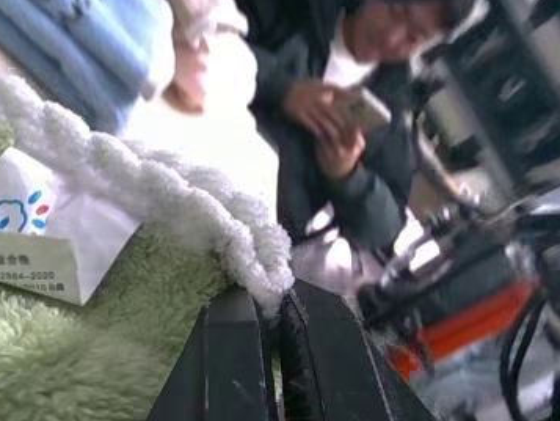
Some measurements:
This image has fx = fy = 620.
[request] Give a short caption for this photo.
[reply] Gripper holding the fluffy white edge of a green cloth
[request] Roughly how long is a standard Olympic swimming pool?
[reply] An Olympic swimming pool is 50 metres long.
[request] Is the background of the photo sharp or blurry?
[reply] Blurry
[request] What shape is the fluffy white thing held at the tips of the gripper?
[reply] Long and twisted, like a rope
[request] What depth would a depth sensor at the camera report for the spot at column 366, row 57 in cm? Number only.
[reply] 124.7
